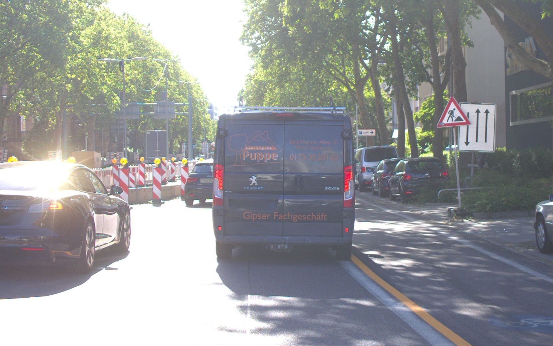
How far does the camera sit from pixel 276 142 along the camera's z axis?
13.5m

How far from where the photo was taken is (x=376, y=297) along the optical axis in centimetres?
1097

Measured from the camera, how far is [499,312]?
33.7 feet

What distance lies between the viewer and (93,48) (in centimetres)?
7121

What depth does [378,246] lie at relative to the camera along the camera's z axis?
17.3 meters

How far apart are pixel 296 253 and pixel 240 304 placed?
10.2 ft

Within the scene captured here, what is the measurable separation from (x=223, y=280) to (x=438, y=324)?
12.3 ft

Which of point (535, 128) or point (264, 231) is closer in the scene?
point (264, 231)

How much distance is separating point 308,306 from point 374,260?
4823mm

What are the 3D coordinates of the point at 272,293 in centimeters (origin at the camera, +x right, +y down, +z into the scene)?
(-2, 140, 1118)

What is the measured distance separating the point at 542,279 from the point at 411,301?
3.00 meters

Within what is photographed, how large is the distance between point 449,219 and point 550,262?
29.6 feet

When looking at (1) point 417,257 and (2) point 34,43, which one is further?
(2) point 34,43

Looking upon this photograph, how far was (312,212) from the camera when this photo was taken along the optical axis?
1341 centimetres

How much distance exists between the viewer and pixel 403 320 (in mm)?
9444

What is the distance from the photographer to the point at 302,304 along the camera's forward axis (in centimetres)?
1038

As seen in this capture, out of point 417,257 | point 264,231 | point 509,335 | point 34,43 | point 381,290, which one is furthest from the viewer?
point 34,43

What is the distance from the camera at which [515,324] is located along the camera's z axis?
932 cm

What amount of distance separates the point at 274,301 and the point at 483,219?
13.7 m

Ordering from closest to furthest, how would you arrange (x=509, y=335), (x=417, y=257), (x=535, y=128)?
1. (x=509, y=335)
2. (x=417, y=257)
3. (x=535, y=128)

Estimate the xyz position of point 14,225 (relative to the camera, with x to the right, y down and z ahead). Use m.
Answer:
(-2.99, 0.64, 11.32)

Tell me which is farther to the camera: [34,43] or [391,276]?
[34,43]

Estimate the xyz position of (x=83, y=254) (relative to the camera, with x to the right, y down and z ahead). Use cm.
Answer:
(-232, 103, 1199)
